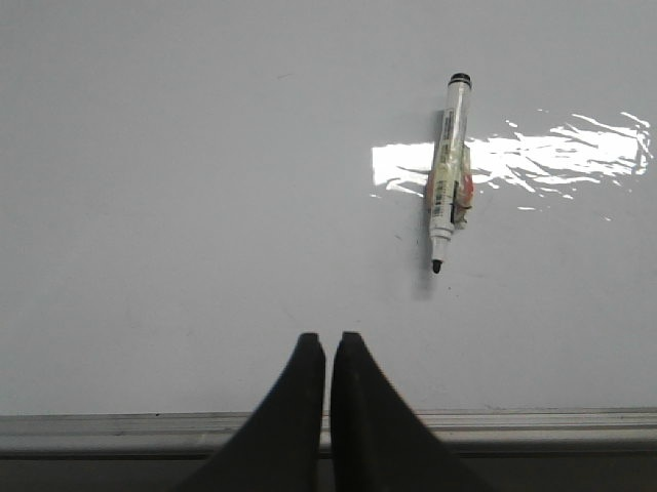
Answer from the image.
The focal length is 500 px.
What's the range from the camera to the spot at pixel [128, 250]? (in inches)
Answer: 13.1 in.
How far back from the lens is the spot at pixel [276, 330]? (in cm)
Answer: 30.8 cm.
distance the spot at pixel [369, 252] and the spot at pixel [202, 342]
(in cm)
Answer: 11.7 cm.
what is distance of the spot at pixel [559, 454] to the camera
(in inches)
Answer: 10.9 in.
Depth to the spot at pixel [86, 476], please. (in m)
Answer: 0.282 m.
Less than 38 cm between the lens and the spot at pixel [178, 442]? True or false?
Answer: True.
